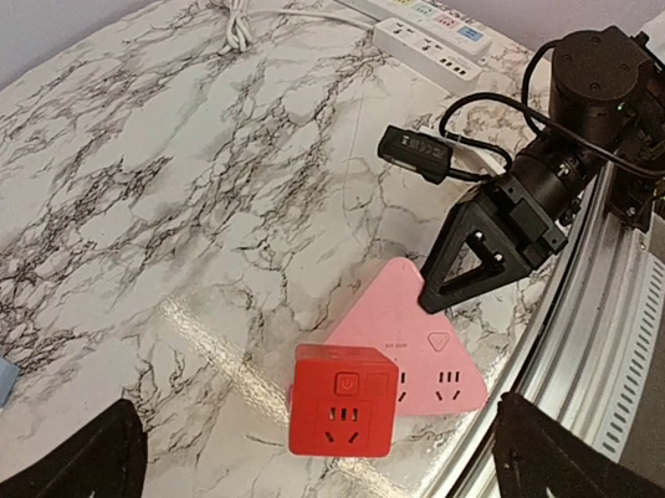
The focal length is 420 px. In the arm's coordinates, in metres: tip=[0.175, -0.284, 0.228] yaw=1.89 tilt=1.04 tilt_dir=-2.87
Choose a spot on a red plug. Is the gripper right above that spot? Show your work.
Red plug: pixel (344, 385)
Where the gripper would land: (298, 448)
Error right in the picture ≈ 0.025 m
Error up in the picture ≈ 0.035 m
Picture right, in the arm's axes = (cos(yaw), sin(yaw)) = (cos(1.89), sin(1.89)) = (-0.314, 0.949)
Picture up, in the arm's axes = (-sin(yaw), cos(yaw)) = (-0.949, -0.314)
Move = error right * picture right + error up * picture up = 0.025 * (-0.314, 0.949) + 0.035 * (-0.949, -0.314) = (-0.041, 0.013) m
Goal = tip + move = (0.175, -0.284) + (-0.041, 0.013) = (0.134, -0.271) m
Distance to move = sqrt((-0.041)^2 + 0.013^2) = 0.043 m
Lined up (within 0.02 m)? 0.043 >= 0.02, so no
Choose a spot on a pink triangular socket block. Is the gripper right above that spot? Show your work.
Pink triangular socket block: pixel (440, 379)
Where the gripper would land: (298, 448)
Error right in the picture ≈ 0.103 m
Error up in the picture ≈ 0.047 m
Picture right, in the arm's axes = (cos(yaw), sin(yaw)) = (cos(1.89), sin(1.89)) = (-0.314, 0.949)
Picture up, in the arm's axes = (-sin(yaw), cos(yaw)) = (-0.949, -0.314)
Move = error right * picture right + error up * picture up = 0.103 * (-0.314, 0.949) + 0.047 * (-0.949, -0.314) = (-0.077, 0.083) m
Goal = tip + move = (0.175, -0.284) + (-0.077, 0.083) = (0.098, -0.201) m
Distance to move = sqrt((-0.077)^2 + 0.083^2) = 0.113 m
Lined up (within 0.02 m)? 0.113 >= 0.02, so no
